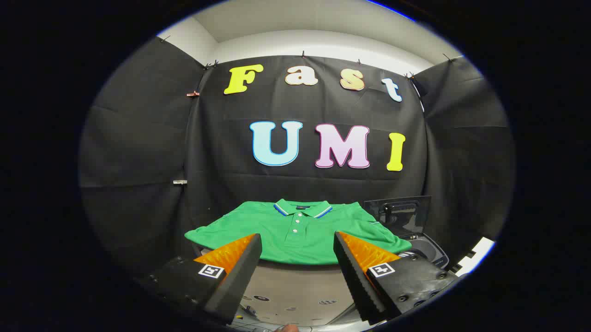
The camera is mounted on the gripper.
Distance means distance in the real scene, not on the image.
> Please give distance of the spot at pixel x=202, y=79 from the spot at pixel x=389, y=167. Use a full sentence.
A straight line from the spot at pixel x=202, y=79 to the spot at pixel x=389, y=167 would be 65.7 in long.
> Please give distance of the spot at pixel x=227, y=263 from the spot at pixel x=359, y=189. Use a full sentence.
A straight line from the spot at pixel x=227, y=263 to the spot at pixel x=359, y=189 would be 38.8 in long.
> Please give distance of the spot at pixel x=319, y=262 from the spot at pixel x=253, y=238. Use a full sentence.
A straight line from the spot at pixel x=319, y=262 to the spot at pixel x=253, y=238 would be 4.6 in long.
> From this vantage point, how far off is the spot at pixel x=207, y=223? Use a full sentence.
The spot at pixel x=207, y=223 lies at roughly 36.4 in from the camera.
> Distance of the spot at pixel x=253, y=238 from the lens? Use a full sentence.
The picture puts the spot at pixel x=253, y=238 at a depth of 5.1 in.
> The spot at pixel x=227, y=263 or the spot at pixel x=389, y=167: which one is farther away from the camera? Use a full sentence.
Seen from the camera, of the spot at pixel x=227, y=263 and the spot at pixel x=389, y=167 the further one is the spot at pixel x=389, y=167.
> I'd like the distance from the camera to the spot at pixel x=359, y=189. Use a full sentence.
The spot at pixel x=359, y=189 has a depth from the camera of 37.3 in.
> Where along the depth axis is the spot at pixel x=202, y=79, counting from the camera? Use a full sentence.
The camera is separated from the spot at pixel x=202, y=79 by 32.3 in.
